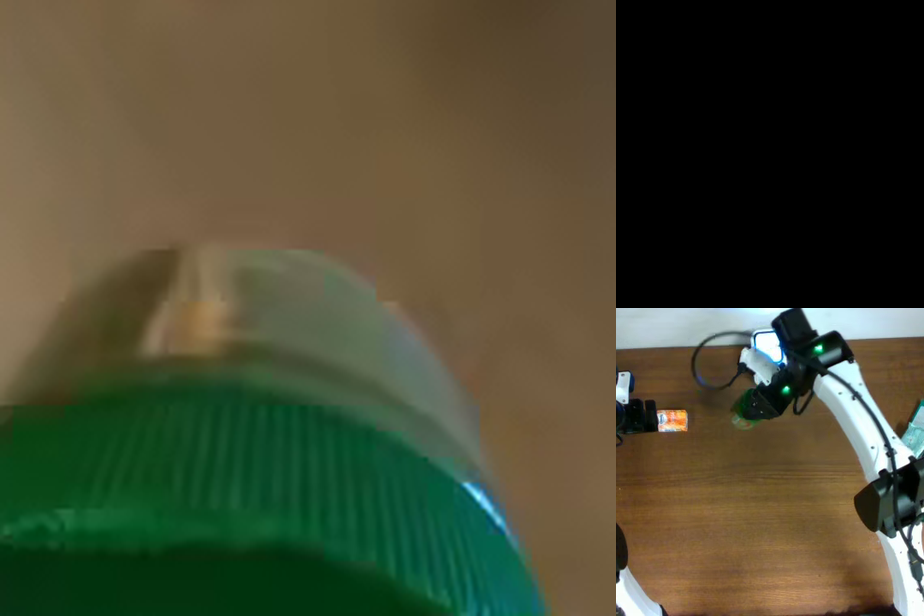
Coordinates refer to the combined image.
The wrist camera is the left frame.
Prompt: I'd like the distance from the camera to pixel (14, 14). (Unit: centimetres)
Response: Roughly 32.2 centimetres

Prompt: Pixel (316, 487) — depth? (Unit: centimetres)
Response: Roughly 7.8 centimetres

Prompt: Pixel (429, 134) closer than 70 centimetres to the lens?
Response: Yep

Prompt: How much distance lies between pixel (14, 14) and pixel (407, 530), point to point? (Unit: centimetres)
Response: Roughly 28.3 centimetres

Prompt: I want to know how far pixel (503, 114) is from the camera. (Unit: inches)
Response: Roughly 11.5 inches

